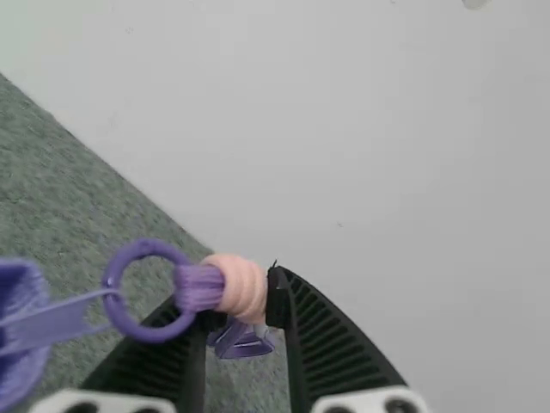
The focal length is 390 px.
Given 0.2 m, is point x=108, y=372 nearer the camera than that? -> yes
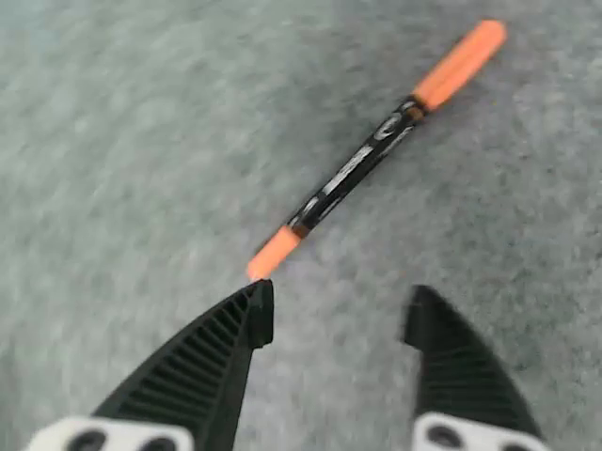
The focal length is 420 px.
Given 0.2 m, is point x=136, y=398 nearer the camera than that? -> yes
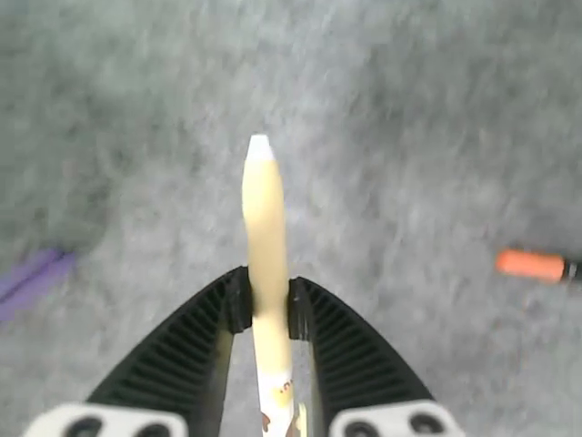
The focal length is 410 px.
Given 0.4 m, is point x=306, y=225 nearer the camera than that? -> yes
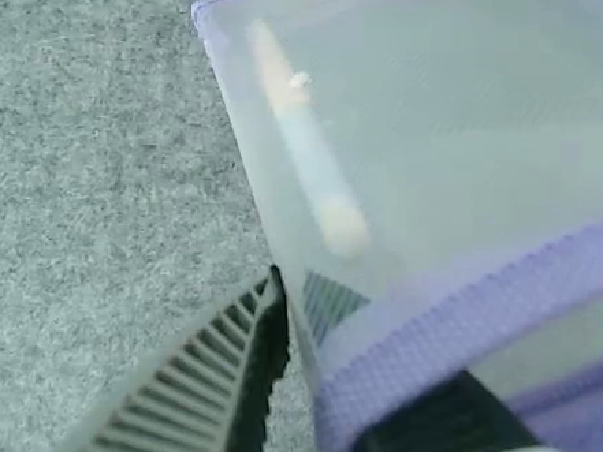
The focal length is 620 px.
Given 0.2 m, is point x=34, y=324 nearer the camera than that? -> no
